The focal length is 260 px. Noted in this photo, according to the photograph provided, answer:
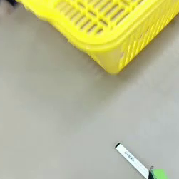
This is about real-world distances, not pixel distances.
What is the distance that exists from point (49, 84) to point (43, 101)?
3.0 cm

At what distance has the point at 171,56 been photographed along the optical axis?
407 millimetres

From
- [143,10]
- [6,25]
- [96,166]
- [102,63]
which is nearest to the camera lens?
[143,10]

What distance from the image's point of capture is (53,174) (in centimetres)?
38.4

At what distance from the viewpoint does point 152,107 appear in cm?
39.0

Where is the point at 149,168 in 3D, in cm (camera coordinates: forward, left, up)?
(36.6, -9.1, -11.6)

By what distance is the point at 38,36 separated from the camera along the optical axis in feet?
1.486

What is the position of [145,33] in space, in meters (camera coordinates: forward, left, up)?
(0.334, -0.075, 0.075)

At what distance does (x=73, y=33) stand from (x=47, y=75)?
21.3 cm

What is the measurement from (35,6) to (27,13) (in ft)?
0.819

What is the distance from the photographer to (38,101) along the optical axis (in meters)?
0.420

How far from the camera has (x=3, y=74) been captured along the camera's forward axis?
0.444 m

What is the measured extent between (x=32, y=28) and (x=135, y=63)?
19.8 centimetres

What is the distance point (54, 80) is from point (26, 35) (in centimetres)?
10.9

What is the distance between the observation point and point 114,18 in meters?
0.436

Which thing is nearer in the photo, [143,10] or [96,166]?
[143,10]

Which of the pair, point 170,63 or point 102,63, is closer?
point 102,63

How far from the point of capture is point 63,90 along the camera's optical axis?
41.9 cm

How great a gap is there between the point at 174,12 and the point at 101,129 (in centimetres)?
21.2

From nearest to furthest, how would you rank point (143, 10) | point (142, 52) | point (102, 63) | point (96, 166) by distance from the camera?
point (143, 10) → point (102, 63) → point (96, 166) → point (142, 52)

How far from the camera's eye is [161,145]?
372 millimetres

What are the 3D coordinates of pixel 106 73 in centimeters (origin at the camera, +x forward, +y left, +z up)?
(41.5, -2.8, 2.6)
